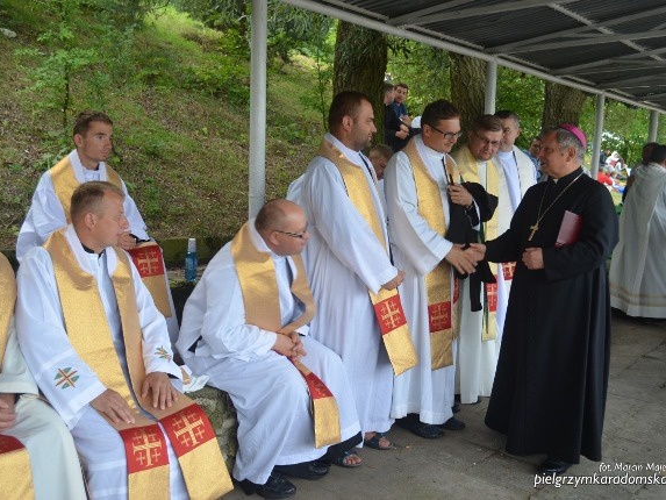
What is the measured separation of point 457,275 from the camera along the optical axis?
476cm

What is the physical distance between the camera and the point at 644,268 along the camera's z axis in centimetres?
814

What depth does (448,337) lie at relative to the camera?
4690 mm

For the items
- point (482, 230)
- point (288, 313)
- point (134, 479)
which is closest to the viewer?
point (134, 479)

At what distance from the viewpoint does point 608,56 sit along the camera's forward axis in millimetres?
7102

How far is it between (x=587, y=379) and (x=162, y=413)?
2.37m

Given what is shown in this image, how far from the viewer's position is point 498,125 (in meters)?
4.96

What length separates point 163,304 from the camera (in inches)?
203

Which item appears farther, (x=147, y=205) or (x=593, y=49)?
(x=147, y=205)

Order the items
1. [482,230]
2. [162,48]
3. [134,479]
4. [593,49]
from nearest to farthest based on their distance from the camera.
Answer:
[134,479], [482,230], [593,49], [162,48]

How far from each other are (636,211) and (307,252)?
17.5 feet

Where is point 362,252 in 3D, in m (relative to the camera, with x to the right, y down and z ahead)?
(0.17, 0.02, 4.08)

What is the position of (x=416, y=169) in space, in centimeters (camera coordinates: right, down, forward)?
(56, -54, 456)

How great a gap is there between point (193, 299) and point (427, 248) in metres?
1.54

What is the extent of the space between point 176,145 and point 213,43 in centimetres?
607

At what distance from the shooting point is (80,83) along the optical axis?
38.3ft

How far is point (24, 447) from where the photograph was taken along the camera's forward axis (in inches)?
105

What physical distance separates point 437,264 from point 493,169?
132cm

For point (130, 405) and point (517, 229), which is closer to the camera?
point (130, 405)

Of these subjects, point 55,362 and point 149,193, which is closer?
point 55,362

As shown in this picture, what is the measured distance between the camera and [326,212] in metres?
4.12

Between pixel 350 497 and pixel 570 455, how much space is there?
1.30 metres

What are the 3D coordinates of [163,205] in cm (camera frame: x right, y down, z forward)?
(-253, -67, 1009)
